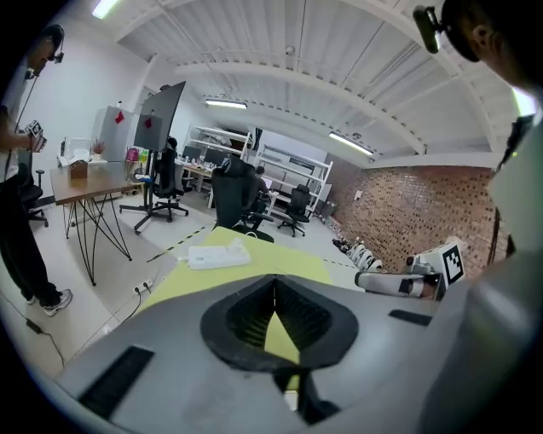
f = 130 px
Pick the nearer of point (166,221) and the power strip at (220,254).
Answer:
power strip at (220,254)
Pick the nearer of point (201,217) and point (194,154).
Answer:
point (201,217)
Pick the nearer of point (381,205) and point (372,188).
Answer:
point (381,205)
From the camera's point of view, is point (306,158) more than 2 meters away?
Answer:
yes
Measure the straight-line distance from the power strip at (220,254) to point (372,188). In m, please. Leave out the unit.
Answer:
4.03
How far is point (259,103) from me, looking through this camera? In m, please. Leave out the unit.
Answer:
2.80
